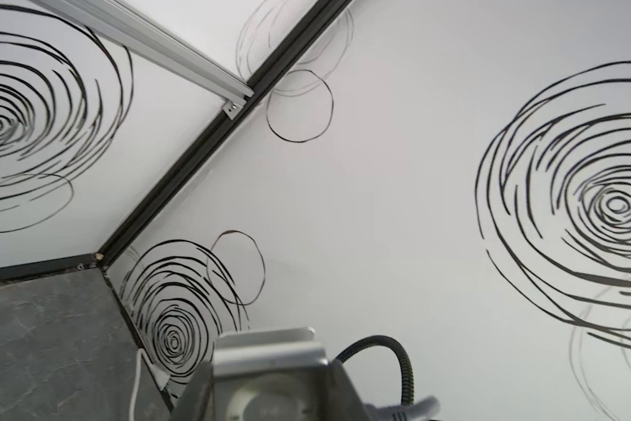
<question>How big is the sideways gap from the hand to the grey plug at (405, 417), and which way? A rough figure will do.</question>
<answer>Right 45 mm.</answer>
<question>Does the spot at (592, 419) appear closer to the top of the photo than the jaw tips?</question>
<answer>No.</answer>
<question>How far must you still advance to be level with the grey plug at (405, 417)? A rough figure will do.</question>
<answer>8 mm.</answer>
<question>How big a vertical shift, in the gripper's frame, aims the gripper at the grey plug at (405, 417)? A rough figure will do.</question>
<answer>Down 32 mm.</answer>
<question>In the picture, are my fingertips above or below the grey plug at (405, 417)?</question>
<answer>Above.</answer>
